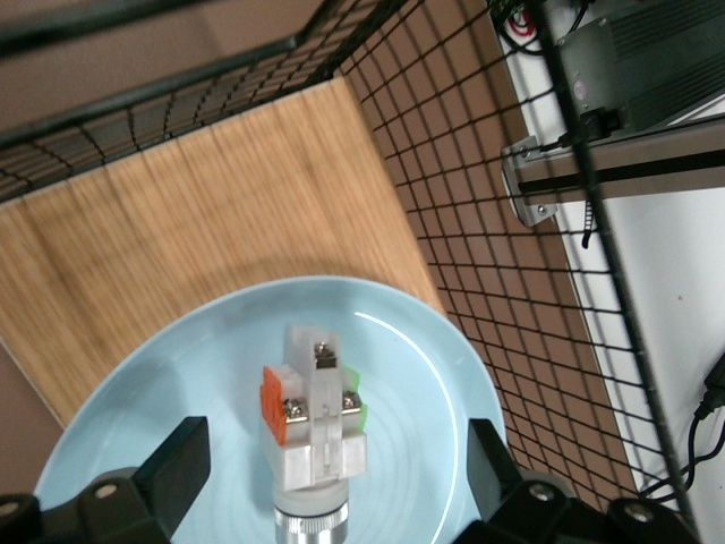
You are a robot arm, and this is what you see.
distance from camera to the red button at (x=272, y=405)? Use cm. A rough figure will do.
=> 15 centimetres.
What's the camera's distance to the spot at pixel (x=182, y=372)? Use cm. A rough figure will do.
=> 15 centimetres.
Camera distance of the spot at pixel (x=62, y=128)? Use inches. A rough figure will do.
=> 4 inches.
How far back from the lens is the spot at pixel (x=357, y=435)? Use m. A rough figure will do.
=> 0.15 metres.
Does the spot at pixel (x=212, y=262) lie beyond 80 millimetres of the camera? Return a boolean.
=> True
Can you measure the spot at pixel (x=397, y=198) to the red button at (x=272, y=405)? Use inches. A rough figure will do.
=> 4 inches.
